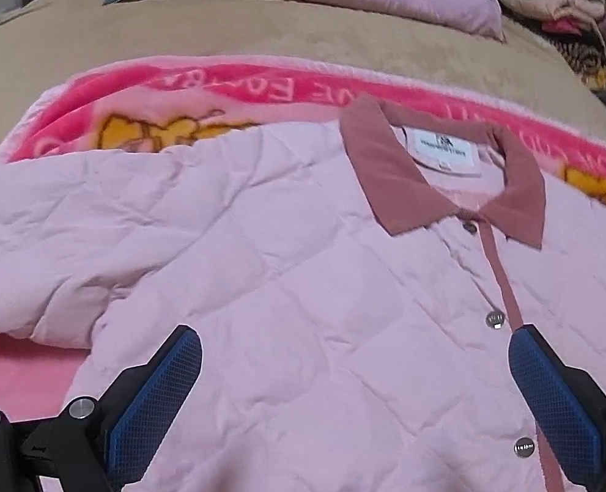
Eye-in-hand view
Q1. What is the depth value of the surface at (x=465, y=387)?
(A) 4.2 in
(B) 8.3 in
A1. B

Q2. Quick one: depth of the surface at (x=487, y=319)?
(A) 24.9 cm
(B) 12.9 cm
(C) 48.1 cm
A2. A

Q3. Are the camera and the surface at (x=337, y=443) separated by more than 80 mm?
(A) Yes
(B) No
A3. A

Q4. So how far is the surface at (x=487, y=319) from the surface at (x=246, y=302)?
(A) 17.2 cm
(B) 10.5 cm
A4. A

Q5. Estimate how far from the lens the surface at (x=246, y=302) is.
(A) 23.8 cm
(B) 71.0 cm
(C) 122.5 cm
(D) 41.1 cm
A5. A

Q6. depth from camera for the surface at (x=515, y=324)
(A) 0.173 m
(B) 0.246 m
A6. B

